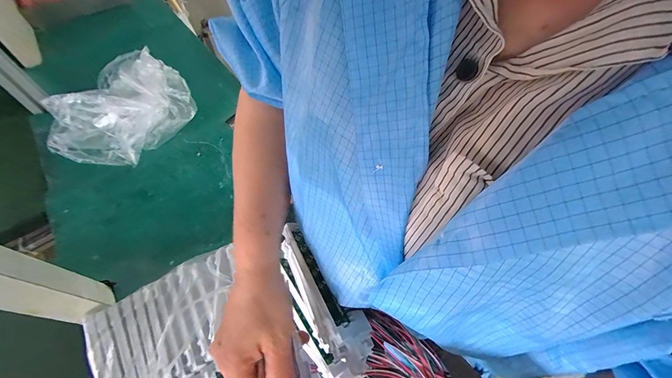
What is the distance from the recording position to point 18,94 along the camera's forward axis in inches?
24.19

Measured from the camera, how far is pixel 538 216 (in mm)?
109

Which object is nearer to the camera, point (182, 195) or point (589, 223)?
point (589, 223)

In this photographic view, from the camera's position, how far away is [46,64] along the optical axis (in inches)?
32.47

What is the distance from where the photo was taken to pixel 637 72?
0.321 ft

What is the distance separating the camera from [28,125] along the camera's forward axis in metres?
0.62

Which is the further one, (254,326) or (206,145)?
(206,145)

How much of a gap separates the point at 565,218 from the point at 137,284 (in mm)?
526

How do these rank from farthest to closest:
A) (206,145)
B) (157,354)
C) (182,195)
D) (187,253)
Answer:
(206,145), (182,195), (187,253), (157,354)

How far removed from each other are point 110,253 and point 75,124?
1.103 ft

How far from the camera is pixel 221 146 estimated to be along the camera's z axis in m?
0.61

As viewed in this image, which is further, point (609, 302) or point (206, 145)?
point (206, 145)

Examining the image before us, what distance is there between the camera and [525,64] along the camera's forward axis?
12.8 cm

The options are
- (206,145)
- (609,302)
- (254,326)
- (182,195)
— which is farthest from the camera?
(206,145)

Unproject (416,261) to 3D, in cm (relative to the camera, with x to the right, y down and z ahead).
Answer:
(3.9, 3.6, 14.1)

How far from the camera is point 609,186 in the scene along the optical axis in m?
0.10

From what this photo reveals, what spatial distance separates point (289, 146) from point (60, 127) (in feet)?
2.15

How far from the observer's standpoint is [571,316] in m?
0.15

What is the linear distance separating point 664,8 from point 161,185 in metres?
0.65

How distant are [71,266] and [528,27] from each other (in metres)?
0.62

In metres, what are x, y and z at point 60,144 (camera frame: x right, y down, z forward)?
(-0.568, -0.091, 0.590)

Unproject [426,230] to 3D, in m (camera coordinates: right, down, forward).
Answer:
(0.049, 0.023, 0.156)
